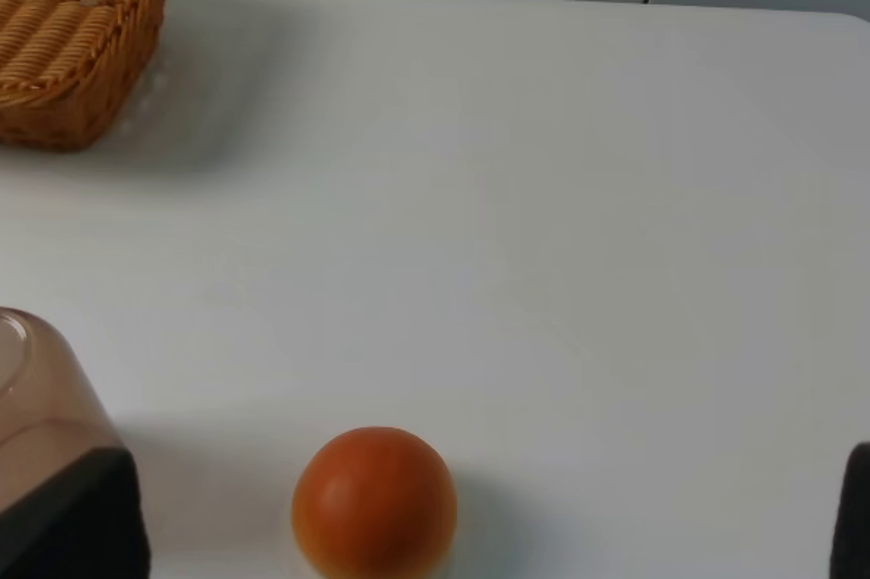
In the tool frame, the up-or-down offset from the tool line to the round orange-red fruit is 0.14 metres down.
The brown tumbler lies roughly 0.25 metres from the fingertips.
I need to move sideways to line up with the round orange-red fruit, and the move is 0.03 metres left.
